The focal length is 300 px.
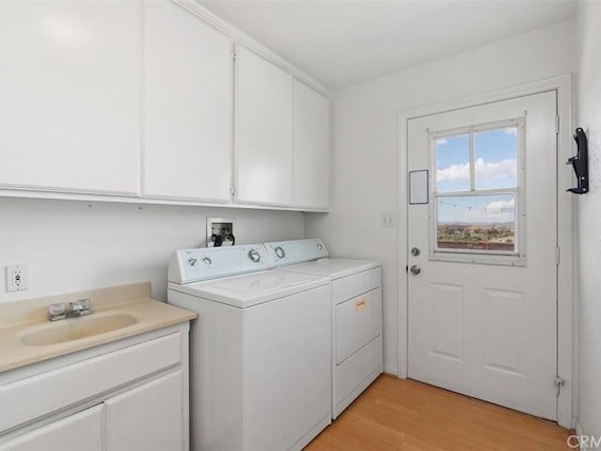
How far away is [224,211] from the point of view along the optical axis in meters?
2.32

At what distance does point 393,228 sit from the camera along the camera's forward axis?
2523mm

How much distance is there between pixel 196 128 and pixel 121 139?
415 mm

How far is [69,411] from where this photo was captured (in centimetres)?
115

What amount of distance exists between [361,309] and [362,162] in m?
1.28

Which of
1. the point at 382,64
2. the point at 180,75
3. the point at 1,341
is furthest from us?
the point at 382,64

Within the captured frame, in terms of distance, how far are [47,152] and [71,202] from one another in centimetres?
41

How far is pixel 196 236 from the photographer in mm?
2137

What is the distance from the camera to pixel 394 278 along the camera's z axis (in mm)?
2517

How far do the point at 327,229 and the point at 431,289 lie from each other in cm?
105

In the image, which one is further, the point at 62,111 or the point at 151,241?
the point at 151,241

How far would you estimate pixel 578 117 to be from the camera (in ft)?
5.75

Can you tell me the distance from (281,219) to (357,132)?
1.05 metres

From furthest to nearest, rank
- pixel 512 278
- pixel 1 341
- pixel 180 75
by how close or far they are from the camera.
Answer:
1. pixel 512 278
2. pixel 180 75
3. pixel 1 341

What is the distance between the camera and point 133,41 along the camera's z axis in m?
1.48

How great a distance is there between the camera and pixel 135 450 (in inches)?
51.6

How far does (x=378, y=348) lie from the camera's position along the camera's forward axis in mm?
2481

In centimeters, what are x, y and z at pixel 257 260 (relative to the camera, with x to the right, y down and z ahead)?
(-30, 24, 211)

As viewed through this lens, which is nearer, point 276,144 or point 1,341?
point 1,341

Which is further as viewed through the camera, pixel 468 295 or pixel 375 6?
pixel 468 295

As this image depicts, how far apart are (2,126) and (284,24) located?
1.55m

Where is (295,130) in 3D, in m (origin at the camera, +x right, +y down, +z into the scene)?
(-0.04, -0.76, 2.43)

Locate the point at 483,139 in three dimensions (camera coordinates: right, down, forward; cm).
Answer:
(131, -61, 214)
